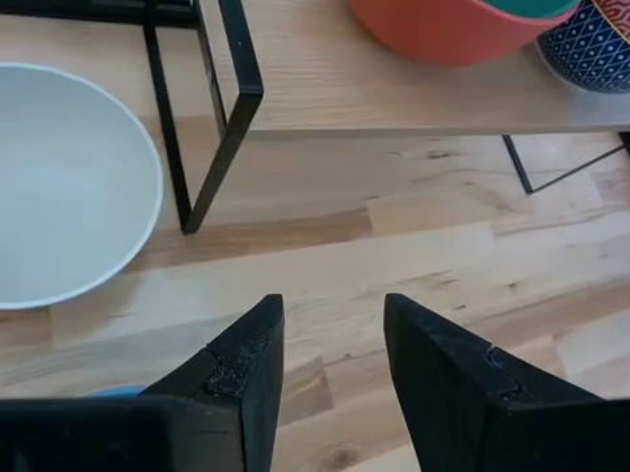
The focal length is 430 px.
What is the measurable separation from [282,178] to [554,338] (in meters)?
0.333

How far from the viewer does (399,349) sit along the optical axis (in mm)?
95

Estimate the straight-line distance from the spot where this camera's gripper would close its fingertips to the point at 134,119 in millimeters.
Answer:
215

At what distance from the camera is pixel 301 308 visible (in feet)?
1.164

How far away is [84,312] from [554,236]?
0.501m

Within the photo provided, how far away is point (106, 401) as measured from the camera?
0.035 metres

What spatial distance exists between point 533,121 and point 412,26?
0.446 feet

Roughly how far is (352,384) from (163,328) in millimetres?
158

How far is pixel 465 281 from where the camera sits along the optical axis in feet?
1.429

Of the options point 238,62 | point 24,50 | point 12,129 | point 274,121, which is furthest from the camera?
point 24,50

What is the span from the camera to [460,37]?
0.726ft

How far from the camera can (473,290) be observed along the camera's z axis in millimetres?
435

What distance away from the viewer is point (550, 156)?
1.849 feet

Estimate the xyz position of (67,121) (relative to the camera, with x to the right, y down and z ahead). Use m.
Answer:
(-0.168, -0.078, 0.280)

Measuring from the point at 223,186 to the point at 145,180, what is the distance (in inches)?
3.89

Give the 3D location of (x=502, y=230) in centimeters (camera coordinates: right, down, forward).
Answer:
(20.8, -0.6, 48.1)

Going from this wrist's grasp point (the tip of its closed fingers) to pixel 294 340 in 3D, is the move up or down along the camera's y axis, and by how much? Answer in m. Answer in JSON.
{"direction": "down", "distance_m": 0.064}

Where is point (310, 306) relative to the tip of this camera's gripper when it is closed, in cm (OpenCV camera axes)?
(-0.9, 3.9, 24.9)

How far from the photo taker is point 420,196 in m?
0.450

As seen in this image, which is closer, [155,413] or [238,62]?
[155,413]

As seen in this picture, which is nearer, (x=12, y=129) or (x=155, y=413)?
(x=155, y=413)

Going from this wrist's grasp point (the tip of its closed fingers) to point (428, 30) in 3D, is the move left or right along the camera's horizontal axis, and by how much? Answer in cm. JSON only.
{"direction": "right", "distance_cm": 5.4}

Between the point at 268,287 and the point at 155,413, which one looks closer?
the point at 155,413

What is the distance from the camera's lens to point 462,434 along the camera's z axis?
6.9 centimetres

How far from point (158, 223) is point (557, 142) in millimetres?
524

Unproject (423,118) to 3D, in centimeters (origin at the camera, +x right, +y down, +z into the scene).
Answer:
(6.6, -7.2, 26.4)

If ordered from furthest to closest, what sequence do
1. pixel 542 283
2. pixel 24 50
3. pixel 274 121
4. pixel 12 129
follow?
pixel 542 283
pixel 24 50
pixel 12 129
pixel 274 121
